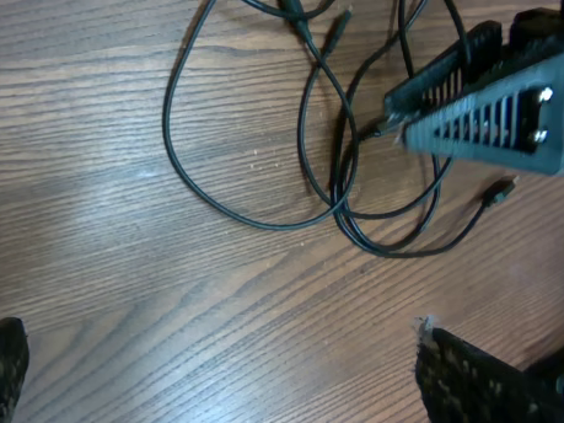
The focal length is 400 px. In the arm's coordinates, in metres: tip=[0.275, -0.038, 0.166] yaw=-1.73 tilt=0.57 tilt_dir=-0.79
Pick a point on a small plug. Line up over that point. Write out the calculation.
Small plug: at (495, 193)
Going straight down, the gripper lands at: (129, 251)
Offset right in the image ≈ 0.342 m
Offset up in the image ≈ 0.043 m
Image right, in the arm's axes = (cos(yaw), sin(yaw)) = (cos(-1.73), sin(-1.73)) = (-0.159, -0.987)
Image up, in the arm's axes = (-sin(yaw), cos(yaw)) = (0.987, -0.159)
Move = offset right * image right + offset up * image up = 0.342 * (-0.159, -0.987) + 0.043 * (0.987, -0.159) = (-0.012, -0.344) m
Goal = tip + move = (0.275, -0.038) + (-0.012, -0.344) = (0.263, -0.382) m
Distance to move = sqrt((-0.012)^2 + (-0.344)^2) = 0.344 m
Lined up before moving (within 0.02 m)? 0.344 >= 0.02, so no
